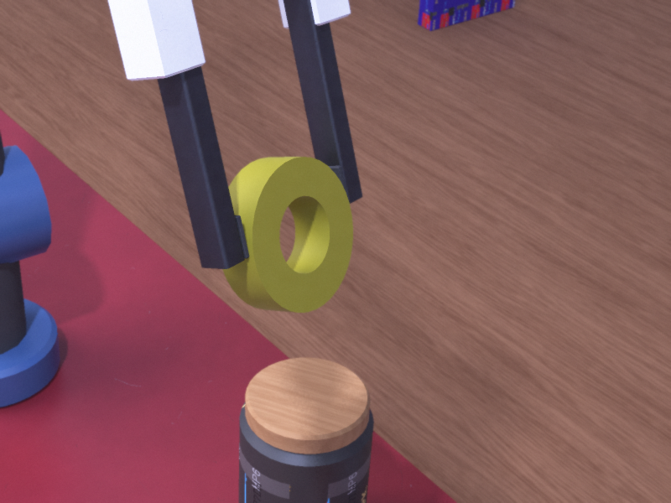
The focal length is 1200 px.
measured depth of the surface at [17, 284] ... 2.9 feet
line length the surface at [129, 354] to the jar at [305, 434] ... 1.0 feet
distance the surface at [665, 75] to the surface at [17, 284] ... 7.9 feet
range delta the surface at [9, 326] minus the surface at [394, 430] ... -3.1 feet
